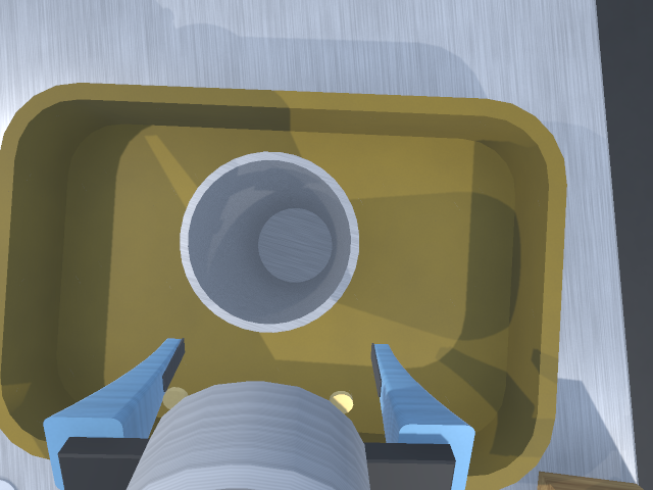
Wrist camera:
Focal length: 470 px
In this picture, how far from the camera is the tray at column 412, row 288? Tell me briefly. -> It's 0.251 m away.
Does the camera see pixel column 533, row 347 from a shorter distance than pixel column 545, row 19? -> yes
what is distance of the cup at column 269, row 242 to the camera
Tell me briefly. -> Somewhere near 0.252 m.
From the camera, how far is pixel column 174, row 205? Tell me briefly. -> Estimated at 0.259 m.
Which is closer to the camera if you compare pixel column 483, row 460 and pixel column 37, row 31? Tell me briefly. -> Pixel column 483, row 460 is the nearer one.
distance from camera to pixel column 400, row 338? Tell me briefly. -> Roughly 0.251 m from the viewpoint.
Guess how far pixel column 575, row 168 is from the lens. Tell me briefly. -> I'd say 0.251 m.
